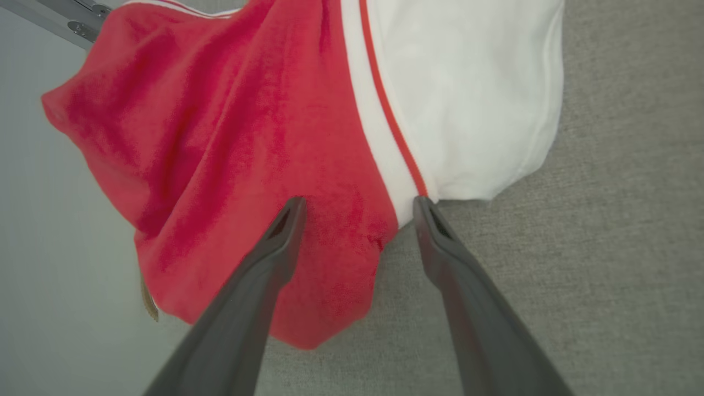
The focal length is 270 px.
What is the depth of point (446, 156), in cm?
10.7
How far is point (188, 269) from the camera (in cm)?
12.8
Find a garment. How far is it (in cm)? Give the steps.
Location: (353, 103)
Opposite edges: (93, 174), (527, 174)
Size in pixels = 527 − 93 = 434 px
Actual size ≈ 19.8 cm
Distance from the camera = focal length × actual size / size in pixels = 270 × 19.8 / 434 = 12.3 cm
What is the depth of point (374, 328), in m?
0.131
